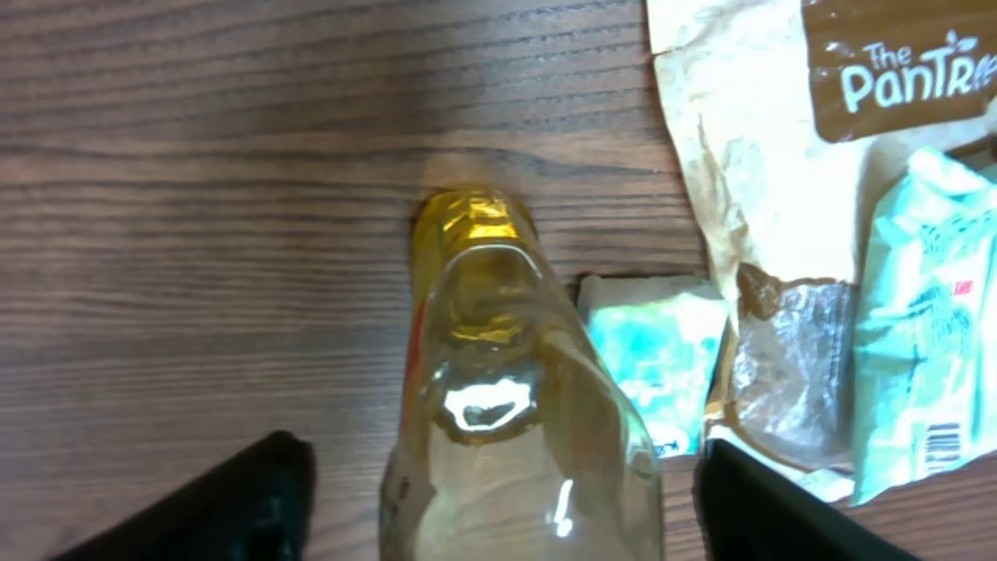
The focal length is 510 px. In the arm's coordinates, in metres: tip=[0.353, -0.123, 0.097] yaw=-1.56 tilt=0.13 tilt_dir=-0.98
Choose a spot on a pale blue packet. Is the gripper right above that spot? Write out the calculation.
Pale blue packet: at (926, 334)
Going straight down, the gripper lands at: (467, 266)
Offset right in the image ≈ 0.144 m
Offset up in the image ≈ -0.008 m
Image right, in the arm's axes = (cos(yaw), sin(yaw)) = (cos(-1.56), sin(-1.56)) = (0.011, -1.000)
Image up, in the arm's axes = (-sin(yaw), cos(yaw)) = (1.000, 0.011)
Move = offset right × image right + offset up × image up = 0.144 × (0.011, -1.000) + (-0.008) × (1.000, 0.011) = (-0.006, -0.144) m
New position = tip + move = (0.353, -0.123) + (-0.006, -0.144) = (0.347, -0.267) m
Distance to move = √((-0.006)² + (-0.144)²) = 0.144 m
Lined up (within 0.02 m)? 0.144 ≥ 0.02, so no
